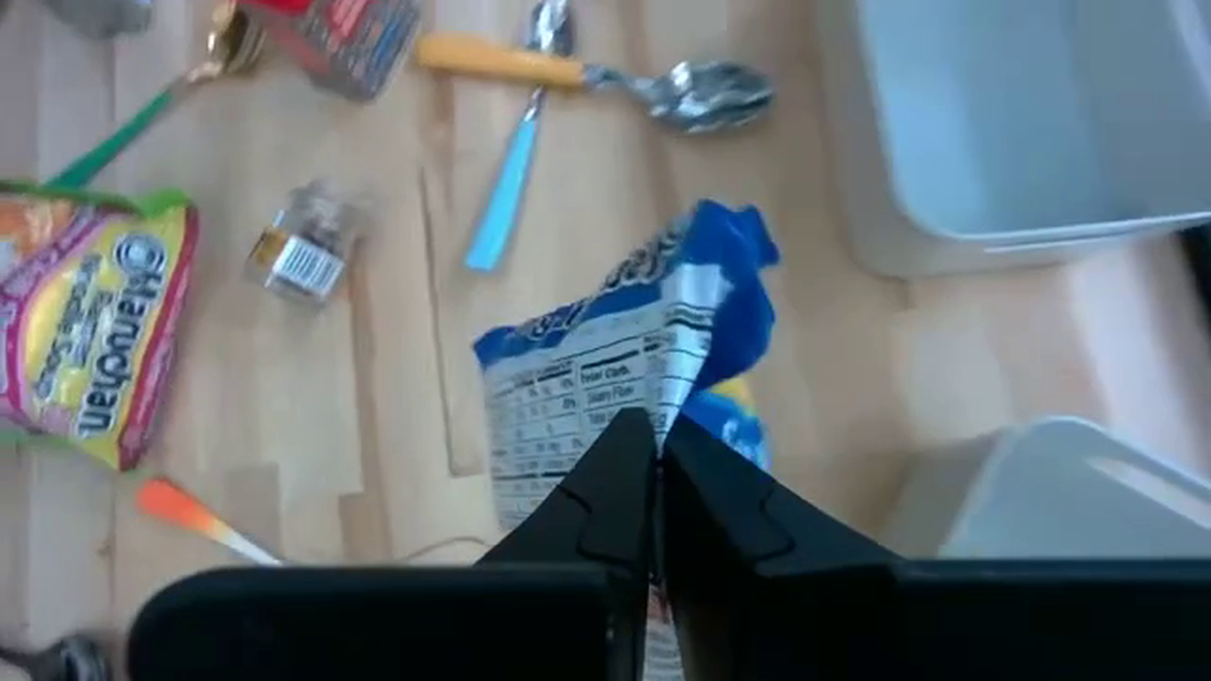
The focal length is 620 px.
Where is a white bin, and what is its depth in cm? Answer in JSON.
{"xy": [1018, 106], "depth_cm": 30.5}
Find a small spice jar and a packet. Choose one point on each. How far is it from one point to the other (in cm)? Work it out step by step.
Small spice jar: at (299, 254), depth ≈ 28.5 cm
Packet: at (95, 282), depth ≈ 28.9 cm
Difference across the image ≈ 10.1 cm
Depth difference = 28.9 - 28.5 = 0.4 cm
Distance = √(difference across the image² + depth difference²) = √(10.1² + 0.4²) = 10.1 cm
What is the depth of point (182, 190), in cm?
33.9
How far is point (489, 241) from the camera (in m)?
0.304
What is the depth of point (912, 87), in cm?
31.2
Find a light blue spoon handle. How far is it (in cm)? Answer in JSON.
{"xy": [498, 220], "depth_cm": 30.8}
